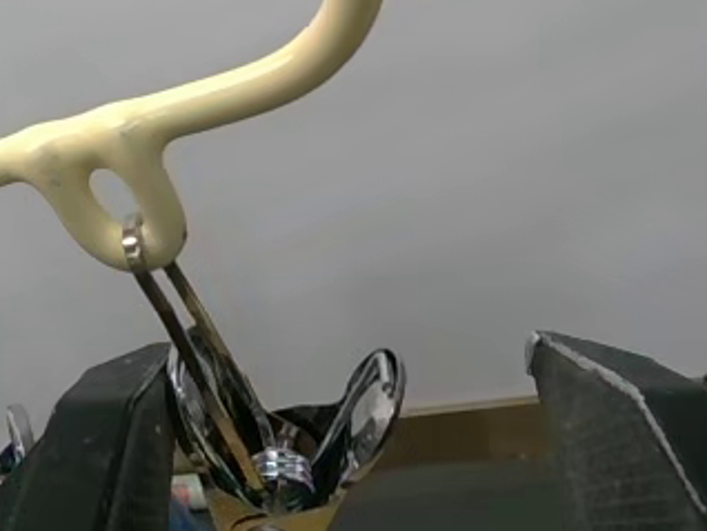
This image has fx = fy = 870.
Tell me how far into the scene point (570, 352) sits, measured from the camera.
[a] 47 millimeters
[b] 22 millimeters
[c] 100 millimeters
c
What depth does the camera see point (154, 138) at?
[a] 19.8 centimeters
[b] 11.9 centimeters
b
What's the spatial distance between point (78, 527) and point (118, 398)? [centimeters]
1.7 centimeters
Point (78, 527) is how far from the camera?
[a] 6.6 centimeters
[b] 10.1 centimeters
a
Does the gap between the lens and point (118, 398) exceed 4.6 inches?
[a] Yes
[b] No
b
